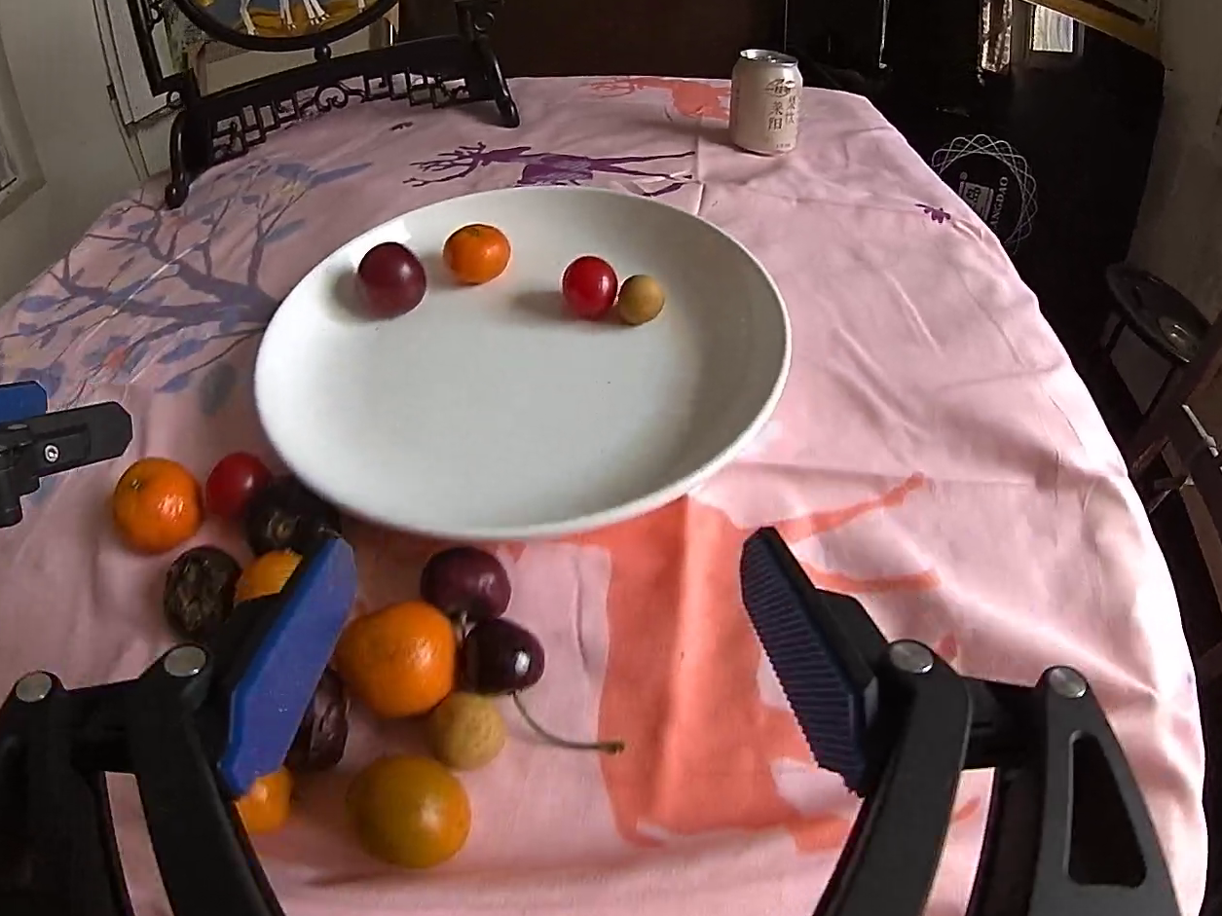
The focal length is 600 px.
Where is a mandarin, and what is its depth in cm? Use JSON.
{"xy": [475, 252], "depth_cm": 33.0}
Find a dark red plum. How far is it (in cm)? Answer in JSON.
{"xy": [390, 278], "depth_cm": 31.1}
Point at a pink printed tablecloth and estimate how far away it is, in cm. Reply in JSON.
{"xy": [900, 349], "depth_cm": 28.5}
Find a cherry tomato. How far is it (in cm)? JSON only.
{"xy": [588, 286], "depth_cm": 30.3}
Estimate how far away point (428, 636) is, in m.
0.17
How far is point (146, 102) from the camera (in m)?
1.20
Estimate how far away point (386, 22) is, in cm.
115.3
